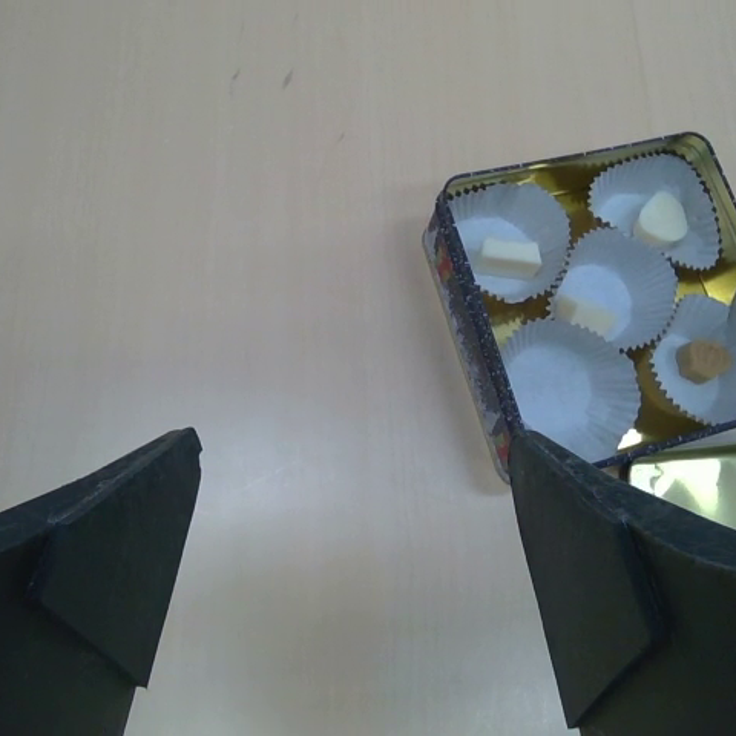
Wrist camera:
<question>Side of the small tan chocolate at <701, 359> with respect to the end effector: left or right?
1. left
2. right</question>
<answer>2. right</answer>
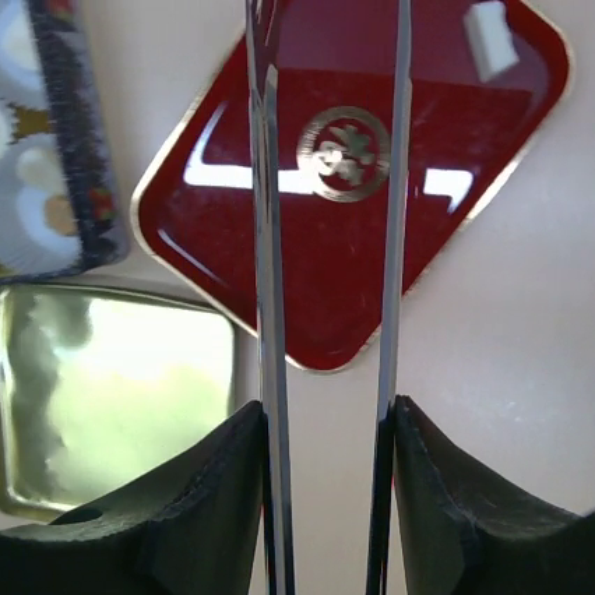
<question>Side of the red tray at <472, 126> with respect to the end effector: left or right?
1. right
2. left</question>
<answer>1. right</answer>
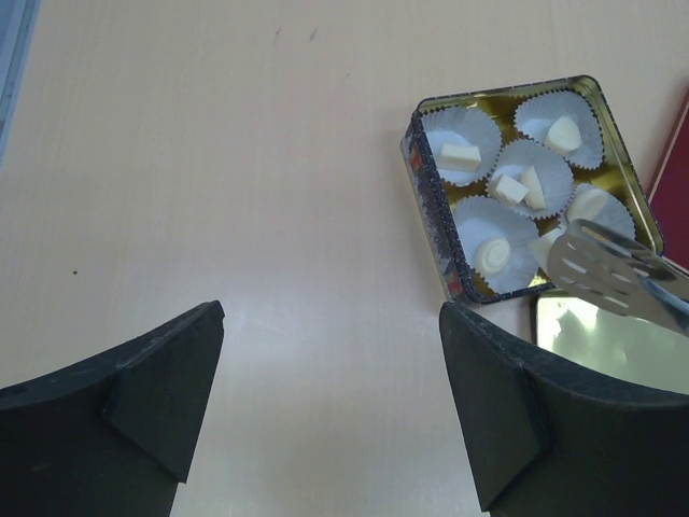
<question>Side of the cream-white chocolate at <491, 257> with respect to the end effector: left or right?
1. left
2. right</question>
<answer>2. right</answer>
